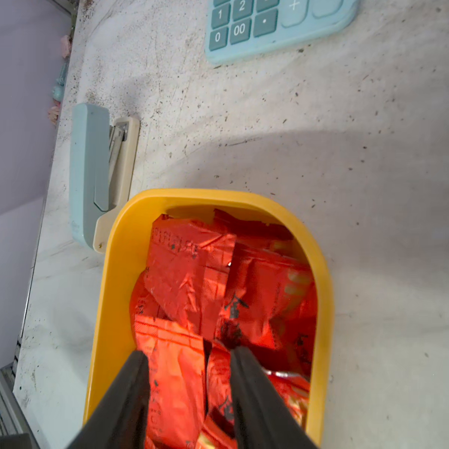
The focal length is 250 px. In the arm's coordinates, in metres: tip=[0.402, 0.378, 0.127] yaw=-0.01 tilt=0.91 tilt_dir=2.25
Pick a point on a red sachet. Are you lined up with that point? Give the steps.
Red sachet: at (190, 250)
Going straight down, the gripper lands at: (253, 335)
Error right in the picture ~ -0.027 m
Error up in the picture ~ 0.043 m
Picture right, in the arm's axes = (cos(yaw), sin(yaw)) = (cos(-0.01), sin(-0.01)) = (1.000, -0.010)
Picture up, in the arm's axes = (-sin(yaw), cos(yaw)) = (0.010, 1.000)
Move = error right * picture right + error up * picture up = -0.027 * (1.000, -0.010) + 0.043 * (0.010, 1.000) = (-0.027, 0.043) m
Target = tip + move = (0.402, 0.378) + (-0.027, 0.043) = (0.375, 0.421) m
Length of the move = sqrt((-0.027)**2 + 0.043**2) = 0.051 m
Lined up (within 0.02 m)? 0.051 >= 0.02, so no
